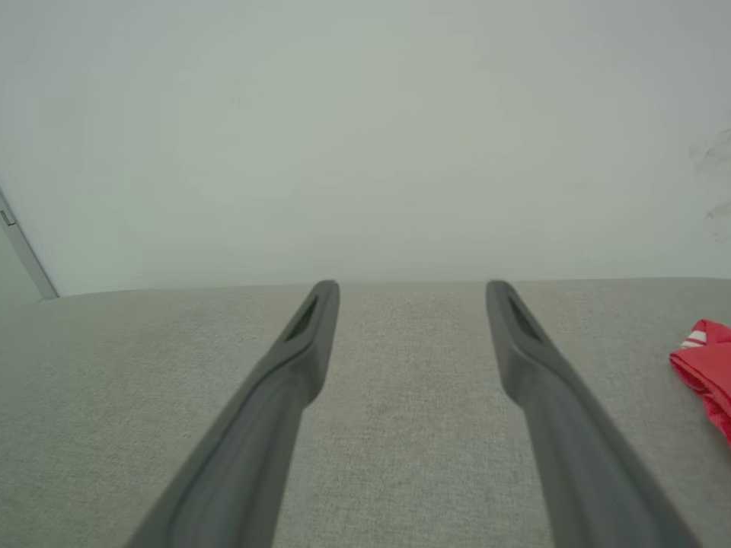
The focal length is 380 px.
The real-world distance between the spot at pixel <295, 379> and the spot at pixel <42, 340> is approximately 57.1 centimetres.
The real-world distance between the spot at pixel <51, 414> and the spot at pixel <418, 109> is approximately 56.7 centimetres.
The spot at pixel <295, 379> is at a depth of 8.1 centimetres.
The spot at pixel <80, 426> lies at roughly 32.7 centimetres from the camera.
